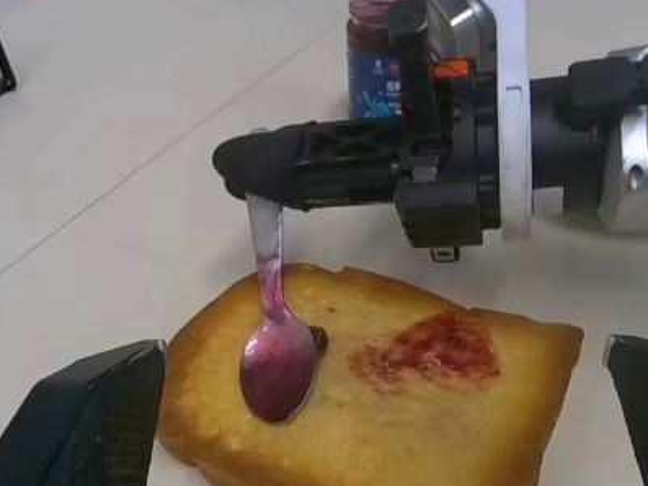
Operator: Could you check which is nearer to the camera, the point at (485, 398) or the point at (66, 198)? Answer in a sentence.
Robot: Of the point at (485, 398) and the point at (66, 198), the one in front from the camera's view is the point at (485, 398).
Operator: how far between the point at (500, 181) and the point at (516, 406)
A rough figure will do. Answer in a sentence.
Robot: The distance from the point at (500, 181) to the point at (516, 406) is 3 inches.
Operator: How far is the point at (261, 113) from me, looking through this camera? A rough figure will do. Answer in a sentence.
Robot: Measured from the camera, the point at (261, 113) is 17 inches away.
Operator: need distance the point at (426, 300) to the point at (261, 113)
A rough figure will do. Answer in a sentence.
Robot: The distance from the point at (426, 300) to the point at (261, 113) is 9 inches.
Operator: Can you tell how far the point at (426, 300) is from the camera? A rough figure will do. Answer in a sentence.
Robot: The estimated depth of the point at (426, 300) from the camera is 10 inches.
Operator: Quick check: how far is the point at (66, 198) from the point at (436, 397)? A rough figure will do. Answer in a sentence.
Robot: The point at (66, 198) and the point at (436, 397) sit about 10 inches from each other.
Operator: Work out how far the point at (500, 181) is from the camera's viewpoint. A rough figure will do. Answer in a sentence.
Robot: The range from the camera to the point at (500, 181) is 8 inches.
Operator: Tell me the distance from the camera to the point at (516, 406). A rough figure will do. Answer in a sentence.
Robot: The scene depth at the point at (516, 406) is 8 inches.
